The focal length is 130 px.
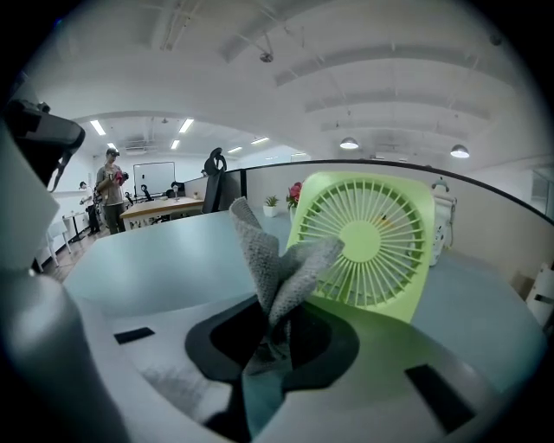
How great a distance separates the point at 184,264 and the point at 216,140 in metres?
5.66

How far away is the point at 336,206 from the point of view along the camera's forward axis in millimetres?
113

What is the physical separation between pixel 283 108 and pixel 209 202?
338.7 centimetres

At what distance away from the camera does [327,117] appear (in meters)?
3.30

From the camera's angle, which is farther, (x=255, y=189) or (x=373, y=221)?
(x=255, y=189)

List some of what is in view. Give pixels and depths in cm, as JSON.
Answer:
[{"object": "grey cloth", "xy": [270, 259], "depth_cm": 7.8}, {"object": "green fan", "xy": [381, 239], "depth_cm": 9.0}]

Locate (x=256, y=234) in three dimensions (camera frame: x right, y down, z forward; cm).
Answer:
(-1.2, 0.5, 7.9)

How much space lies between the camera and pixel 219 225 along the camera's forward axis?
43.6 cm

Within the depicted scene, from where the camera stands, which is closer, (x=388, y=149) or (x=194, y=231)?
(x=194, y=231)

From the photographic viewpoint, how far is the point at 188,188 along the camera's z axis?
1694 millimetres

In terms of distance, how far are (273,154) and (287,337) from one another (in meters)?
5.75

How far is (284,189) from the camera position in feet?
2.06

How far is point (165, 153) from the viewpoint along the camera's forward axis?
3534 millimetres

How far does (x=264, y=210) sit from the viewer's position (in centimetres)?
55.6

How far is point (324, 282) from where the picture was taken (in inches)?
4.75

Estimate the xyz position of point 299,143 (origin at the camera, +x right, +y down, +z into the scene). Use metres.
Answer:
(0.711, -2.566, 3.630)

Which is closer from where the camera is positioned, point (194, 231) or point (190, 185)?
point (194, 231)

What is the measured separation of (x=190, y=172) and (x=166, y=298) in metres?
5.51
